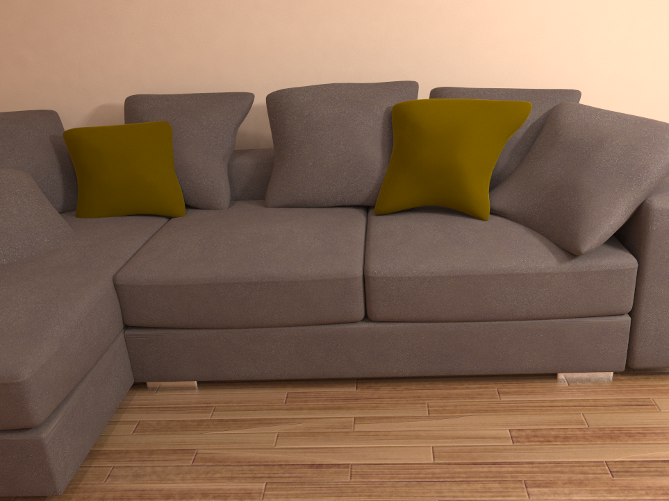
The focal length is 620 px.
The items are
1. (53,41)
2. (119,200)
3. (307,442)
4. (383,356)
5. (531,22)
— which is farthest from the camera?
(53,41)

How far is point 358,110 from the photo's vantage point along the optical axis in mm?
2955

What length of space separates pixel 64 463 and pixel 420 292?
1.38m

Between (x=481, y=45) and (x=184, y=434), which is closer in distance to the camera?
(x=184, y=434)

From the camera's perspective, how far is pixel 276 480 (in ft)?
6.90

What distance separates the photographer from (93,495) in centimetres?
210

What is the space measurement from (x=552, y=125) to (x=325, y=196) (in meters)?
1.08

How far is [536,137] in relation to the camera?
280 cm

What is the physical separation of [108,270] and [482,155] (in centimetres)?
163

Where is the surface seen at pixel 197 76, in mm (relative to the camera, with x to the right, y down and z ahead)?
(-786, -1000, 3547)

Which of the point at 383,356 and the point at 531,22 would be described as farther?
the point at 531,22

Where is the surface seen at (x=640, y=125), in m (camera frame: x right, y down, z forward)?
(1.17, -0.48, 2.35)

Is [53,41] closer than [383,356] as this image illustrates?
No

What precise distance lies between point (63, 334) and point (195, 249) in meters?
0.67

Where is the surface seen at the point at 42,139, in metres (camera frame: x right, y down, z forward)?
(-1.51, -0.57, 3.20)

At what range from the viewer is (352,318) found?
243 centimetres

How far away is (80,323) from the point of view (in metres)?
2.19

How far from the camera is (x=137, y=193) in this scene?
303 cm

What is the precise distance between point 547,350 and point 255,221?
1.38m

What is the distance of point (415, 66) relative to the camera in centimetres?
344

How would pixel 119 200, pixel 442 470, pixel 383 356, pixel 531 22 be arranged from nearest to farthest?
pixel 442 470 → pixel 383 356 → pixel 119 200 → pixel 531 22

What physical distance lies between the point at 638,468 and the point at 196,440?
5.10ft

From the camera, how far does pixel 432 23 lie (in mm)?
3345
